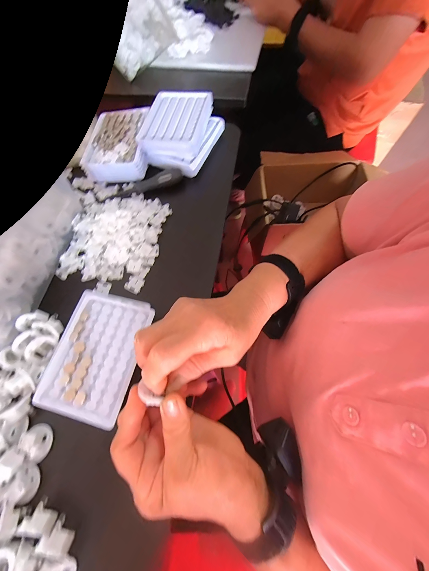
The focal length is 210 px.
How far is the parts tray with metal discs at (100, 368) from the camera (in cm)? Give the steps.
Edges: (116, 296), (72, 419)
Actual size ~ 15.6 cm
Size in the image = sqrt((116 - 72)**2 + (419 - 296)**2) = 131 px
Distance = focal length * actual size / size in the image = 210 * 15.6 / 131 = 25.0 cm
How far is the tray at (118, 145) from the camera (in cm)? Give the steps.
Edges: (114, 111), (114, 183)
Actual size ~ 12.8 cm
Size in the image = 183 - 111 = 72 px
Distance = focal length * actual size / size in the image = 210 * 12.8 / 72 = 37.3 cm
